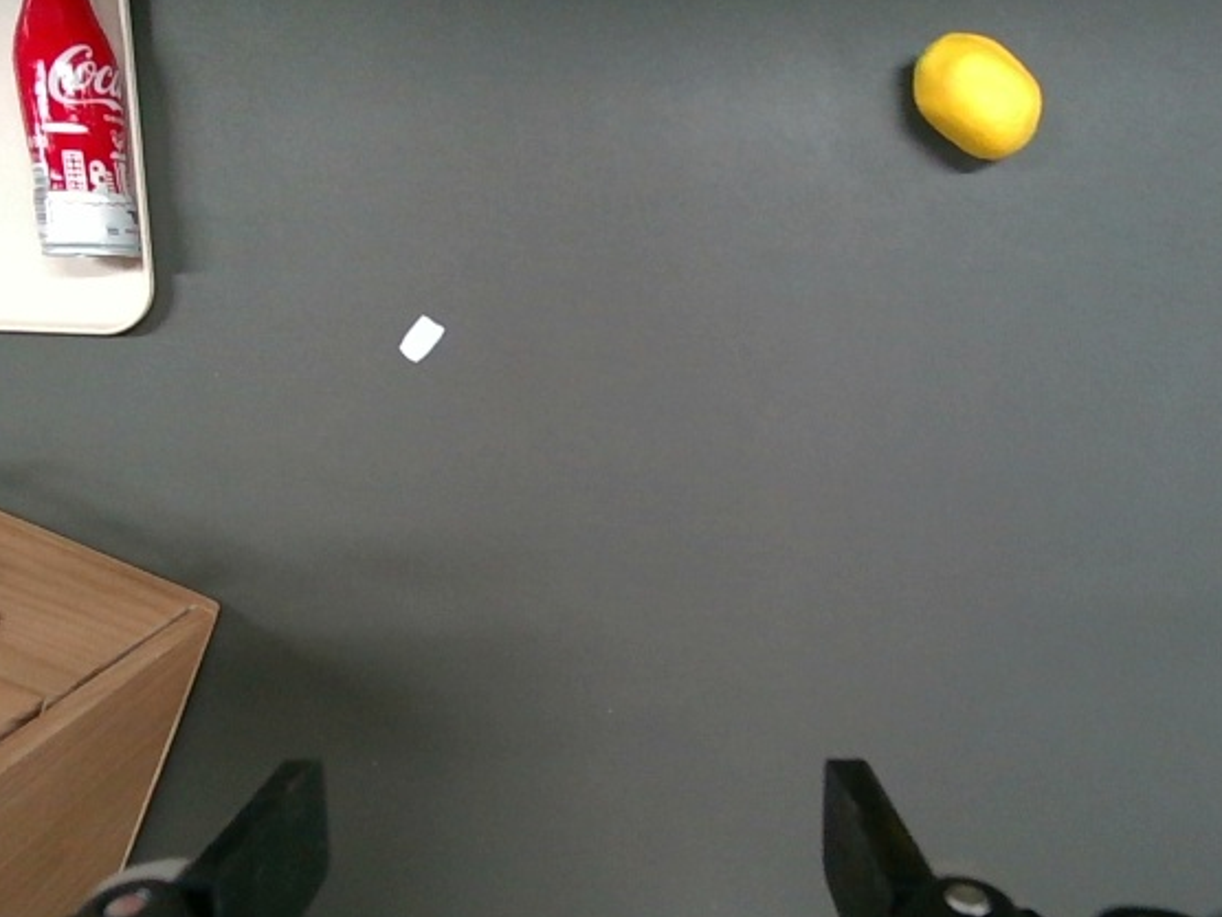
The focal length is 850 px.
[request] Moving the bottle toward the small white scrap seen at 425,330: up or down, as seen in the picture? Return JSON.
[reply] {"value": "down"}
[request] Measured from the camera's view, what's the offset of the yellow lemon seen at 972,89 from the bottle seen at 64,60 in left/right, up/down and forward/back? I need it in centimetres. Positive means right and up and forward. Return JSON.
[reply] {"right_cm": 52.8, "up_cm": -2.0, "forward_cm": -0.6}
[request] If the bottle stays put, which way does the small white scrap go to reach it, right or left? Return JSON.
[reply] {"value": "left"}
